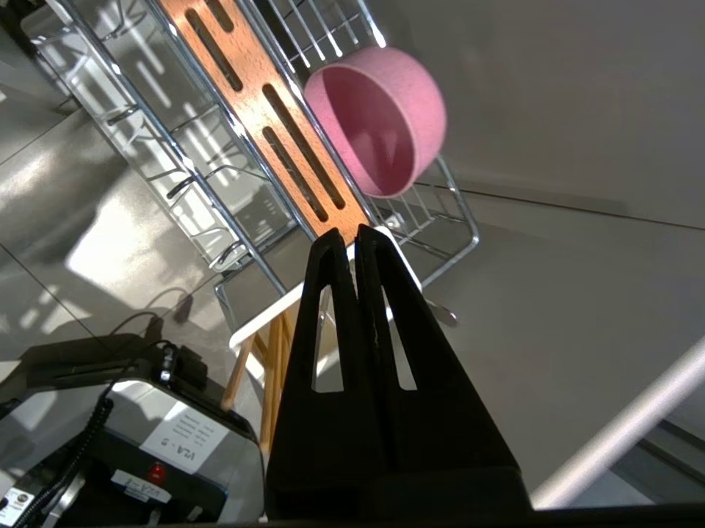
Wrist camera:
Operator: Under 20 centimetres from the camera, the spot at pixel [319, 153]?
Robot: No.
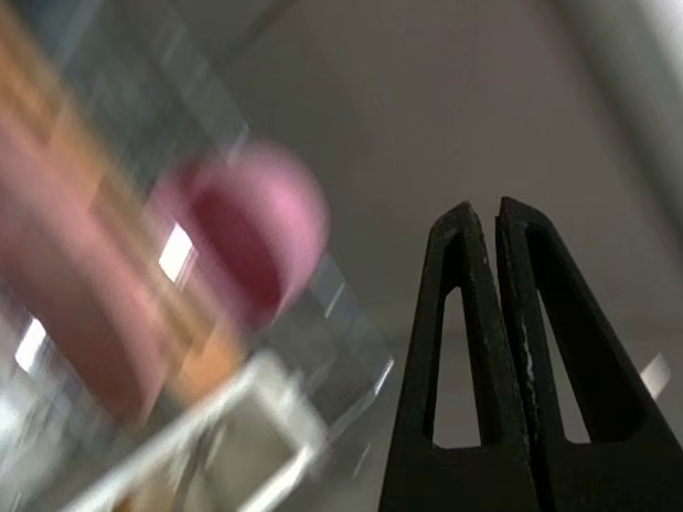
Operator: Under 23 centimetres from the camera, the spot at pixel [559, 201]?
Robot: No.
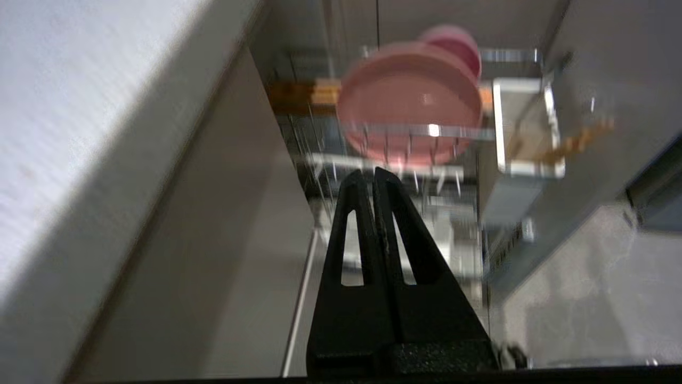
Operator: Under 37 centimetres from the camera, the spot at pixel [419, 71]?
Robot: No.
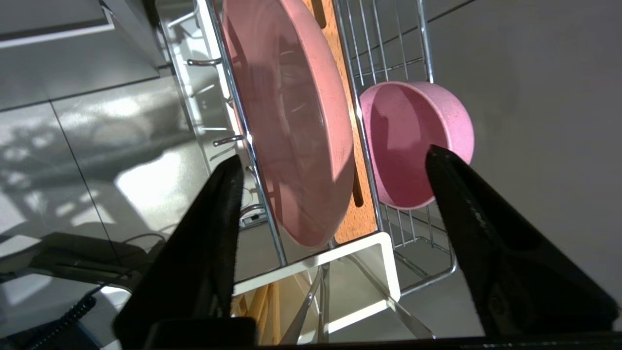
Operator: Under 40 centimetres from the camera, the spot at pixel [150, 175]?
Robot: No.
